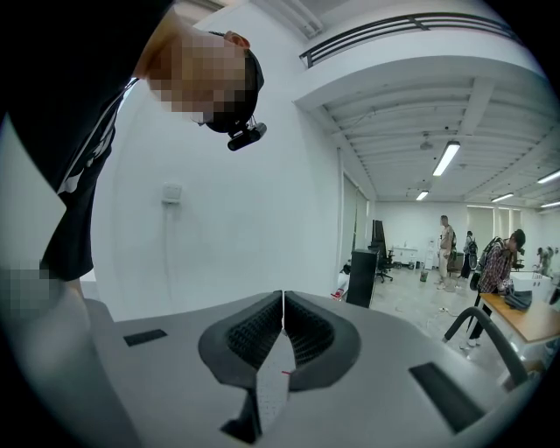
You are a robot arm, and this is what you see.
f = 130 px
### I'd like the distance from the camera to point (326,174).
157.8 cm

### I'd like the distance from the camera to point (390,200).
440.3 cm

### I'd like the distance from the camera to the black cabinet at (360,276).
192.7 cm

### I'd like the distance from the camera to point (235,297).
75.0 cm

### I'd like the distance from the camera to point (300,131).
115.4 cm

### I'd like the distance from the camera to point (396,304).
195.0 cm

